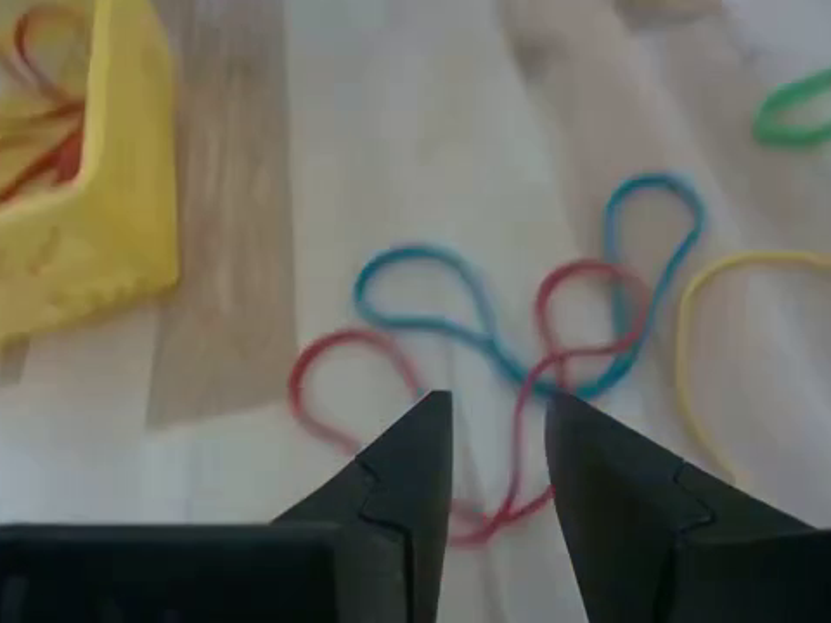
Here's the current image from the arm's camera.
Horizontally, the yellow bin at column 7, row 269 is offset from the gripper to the left.
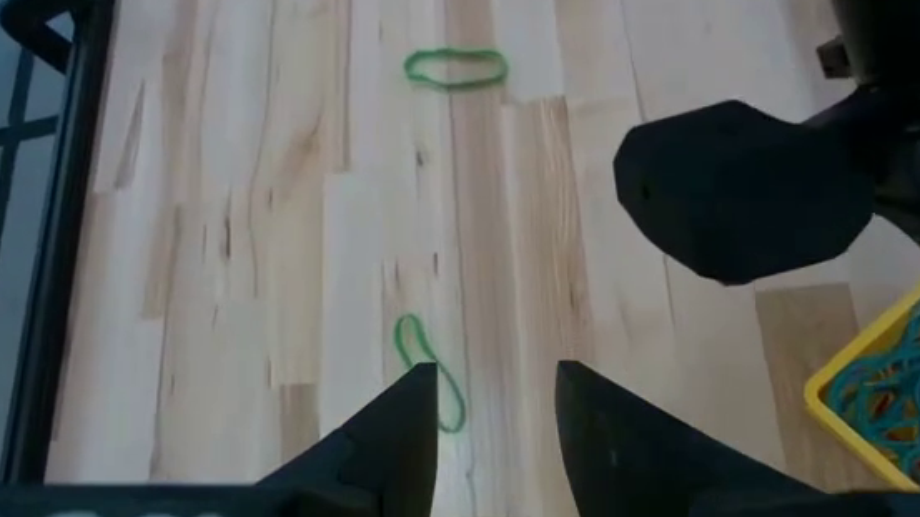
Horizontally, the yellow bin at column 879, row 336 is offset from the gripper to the right.
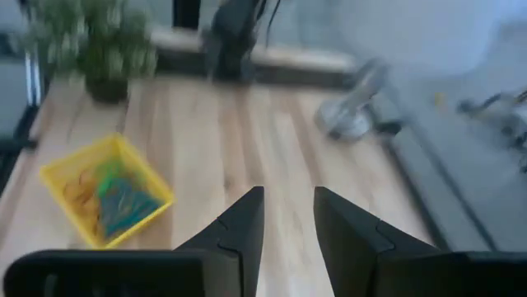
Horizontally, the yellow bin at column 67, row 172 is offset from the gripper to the left.
